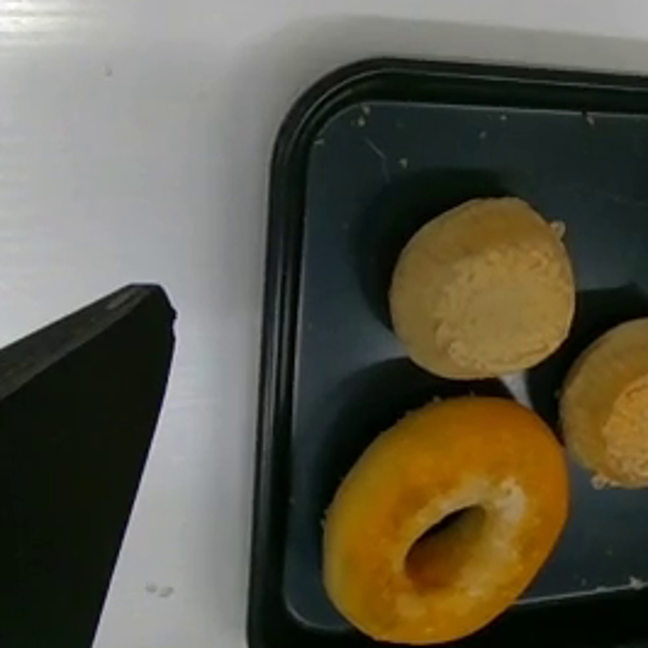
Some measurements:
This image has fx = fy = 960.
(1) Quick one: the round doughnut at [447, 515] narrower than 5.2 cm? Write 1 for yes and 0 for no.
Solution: 0
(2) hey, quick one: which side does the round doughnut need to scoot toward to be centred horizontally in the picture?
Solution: left
